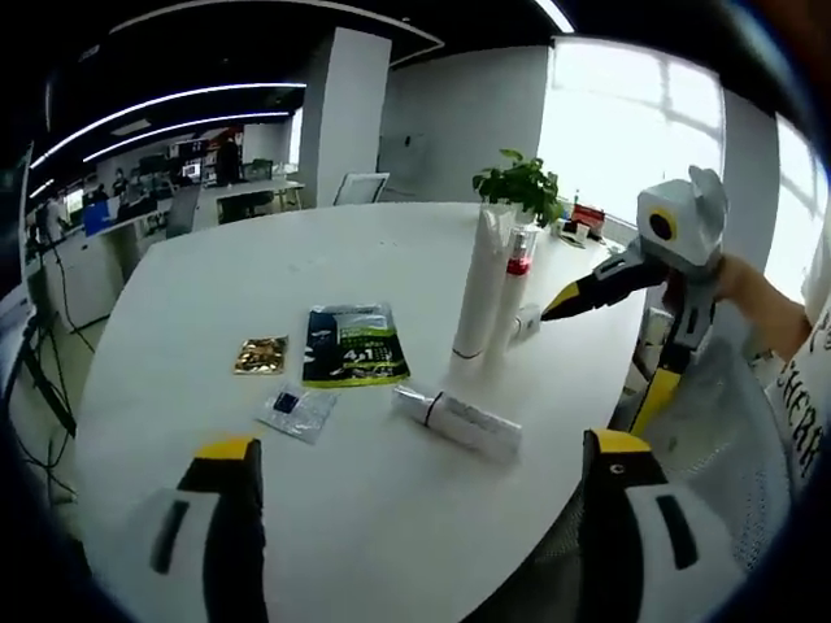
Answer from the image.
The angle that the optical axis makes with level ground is 31°.
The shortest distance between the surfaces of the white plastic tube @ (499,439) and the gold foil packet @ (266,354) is 13.0 cm.
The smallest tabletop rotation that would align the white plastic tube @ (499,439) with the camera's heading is 64°.
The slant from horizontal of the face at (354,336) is 2°.
